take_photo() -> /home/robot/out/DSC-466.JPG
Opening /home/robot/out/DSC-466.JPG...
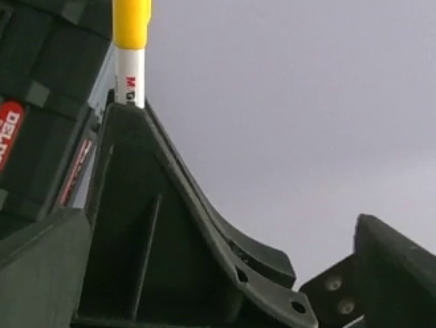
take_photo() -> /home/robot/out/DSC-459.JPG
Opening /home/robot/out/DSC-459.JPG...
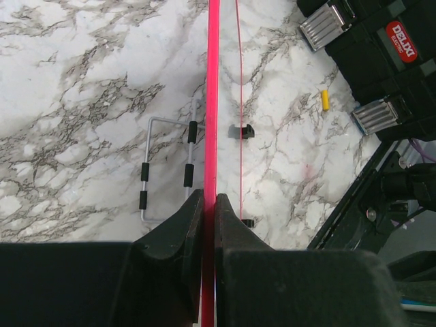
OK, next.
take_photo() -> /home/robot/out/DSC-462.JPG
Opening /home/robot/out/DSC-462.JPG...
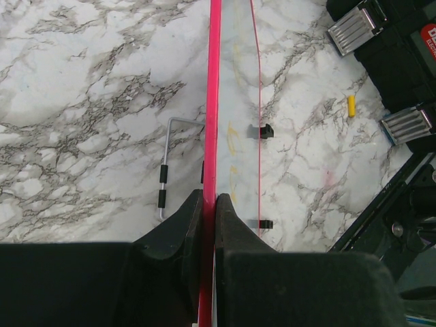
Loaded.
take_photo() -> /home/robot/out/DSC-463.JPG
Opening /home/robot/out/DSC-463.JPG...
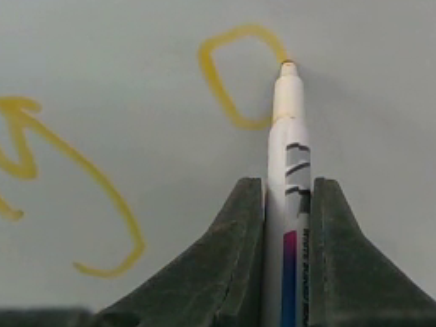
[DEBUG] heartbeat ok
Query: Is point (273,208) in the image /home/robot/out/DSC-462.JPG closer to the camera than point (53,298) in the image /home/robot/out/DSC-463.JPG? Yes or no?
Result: no
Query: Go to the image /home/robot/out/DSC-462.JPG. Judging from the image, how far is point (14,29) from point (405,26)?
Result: ~60.2 cm
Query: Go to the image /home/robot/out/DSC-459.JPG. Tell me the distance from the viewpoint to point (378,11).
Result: ~45.8 cm
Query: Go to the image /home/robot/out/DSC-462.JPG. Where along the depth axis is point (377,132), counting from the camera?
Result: ~56.1 cm
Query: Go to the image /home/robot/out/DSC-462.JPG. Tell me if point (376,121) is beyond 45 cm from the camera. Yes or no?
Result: yes
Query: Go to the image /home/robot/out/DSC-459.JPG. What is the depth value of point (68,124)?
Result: ~34.8 cm
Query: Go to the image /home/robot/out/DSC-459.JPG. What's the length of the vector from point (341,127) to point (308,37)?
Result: ~20.4 cm
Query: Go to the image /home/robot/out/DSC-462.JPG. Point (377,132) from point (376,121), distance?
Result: ~2.4 cm
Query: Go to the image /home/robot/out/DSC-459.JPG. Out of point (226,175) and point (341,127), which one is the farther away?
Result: point (341,127)
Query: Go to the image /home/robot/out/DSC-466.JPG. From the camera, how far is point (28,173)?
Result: ~56.5 cm
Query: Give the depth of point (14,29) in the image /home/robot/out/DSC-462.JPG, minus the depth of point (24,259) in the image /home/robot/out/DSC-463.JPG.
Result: 13.0 cm
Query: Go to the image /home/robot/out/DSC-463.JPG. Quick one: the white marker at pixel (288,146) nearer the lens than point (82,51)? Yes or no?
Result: yes
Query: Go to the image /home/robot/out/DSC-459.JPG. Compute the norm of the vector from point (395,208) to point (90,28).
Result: ~69.4 cm
